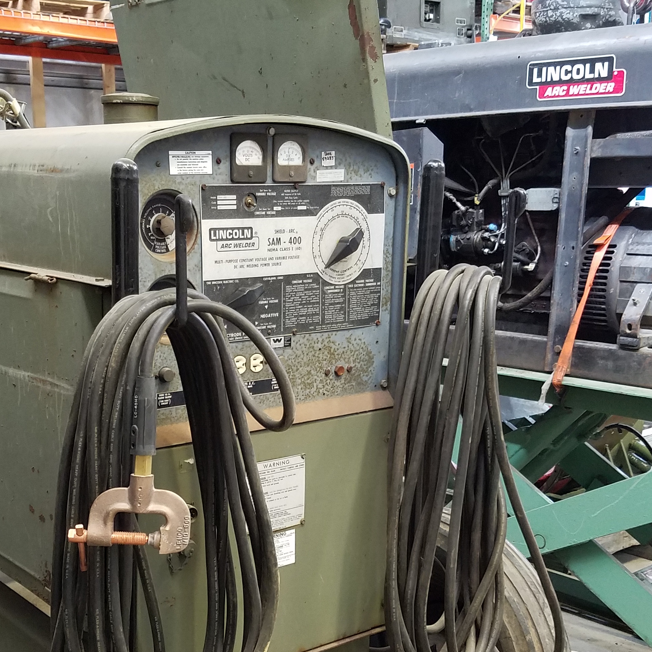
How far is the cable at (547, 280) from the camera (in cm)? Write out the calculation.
Edges: (502, 311), (610, 217)
Real size ~ 44.4 cm
Size in pixels = sqrt((610 - 502)**2 + (311 - 217)**2) = 143 px
Focal length ~ 1010 px
Depth = focal length * real size / size in pixels = 1010 * 44.4 / 143 = 313.6 cm
